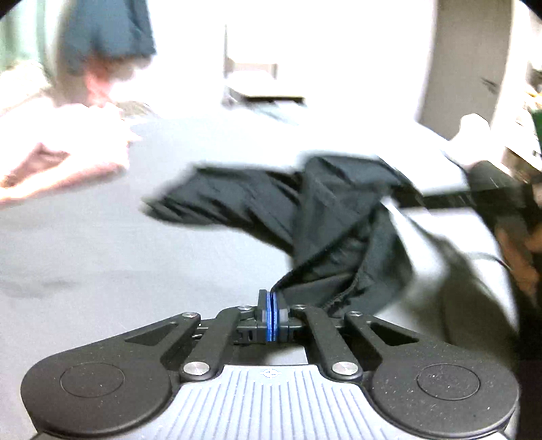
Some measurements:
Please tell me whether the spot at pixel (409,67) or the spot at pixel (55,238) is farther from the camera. spot at pixel (409,67)
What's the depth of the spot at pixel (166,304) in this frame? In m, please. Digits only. 0.189
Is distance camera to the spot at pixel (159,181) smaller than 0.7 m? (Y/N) Y
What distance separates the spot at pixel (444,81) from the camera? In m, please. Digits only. 1.662
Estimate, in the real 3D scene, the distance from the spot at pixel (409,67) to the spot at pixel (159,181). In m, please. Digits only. 2.275
